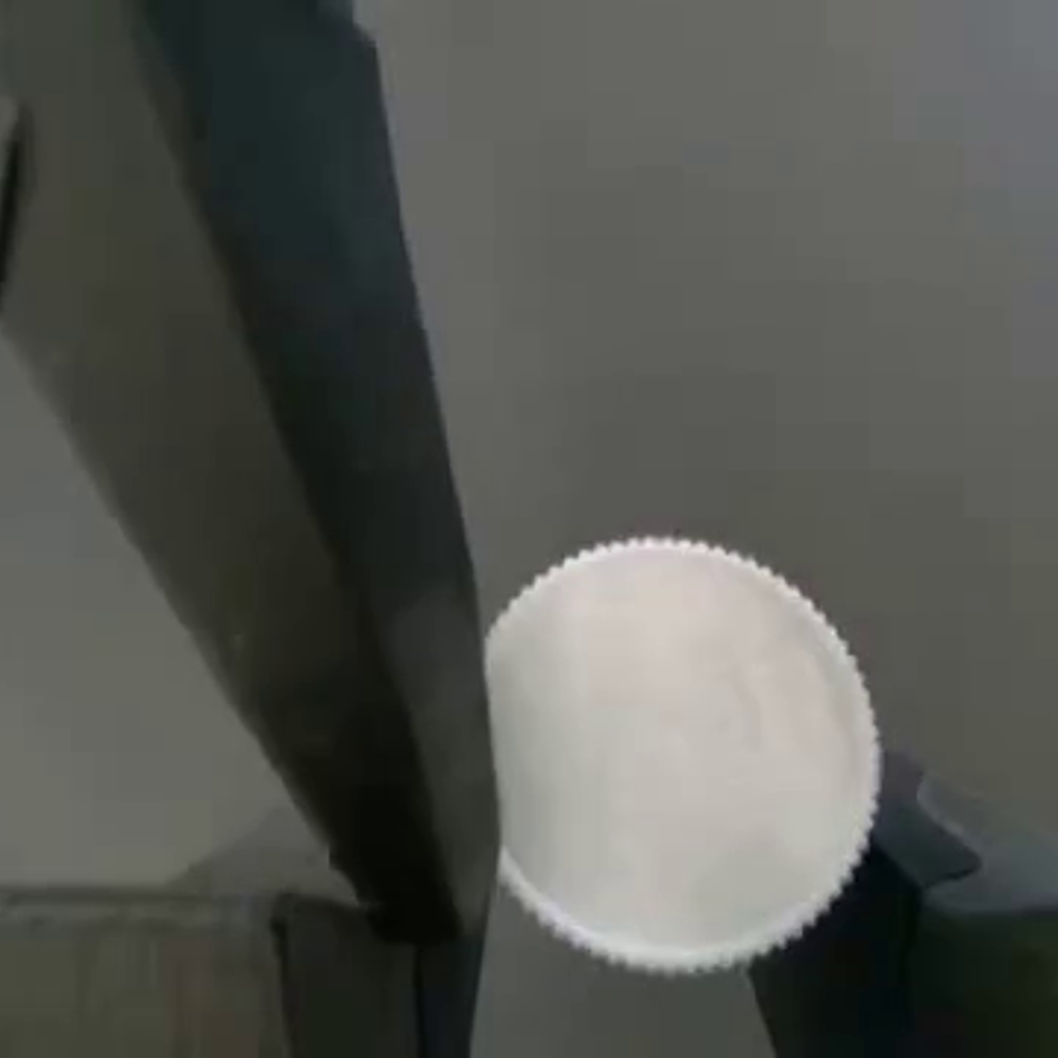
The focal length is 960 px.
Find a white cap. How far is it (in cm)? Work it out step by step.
Pixel: (686, 736)
Edges: (497, 767), (878, 742)
Span in the image = sqrt((878 - 497)^2 + (767 - 742)^2) = 382 px
True span: about 2.7 cm
Depth = focal length * true span / span in the image = 960 * 2.7 / 382 = 6.8 cm
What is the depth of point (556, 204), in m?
0.253
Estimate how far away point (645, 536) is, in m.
0.211
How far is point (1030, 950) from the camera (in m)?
0.049
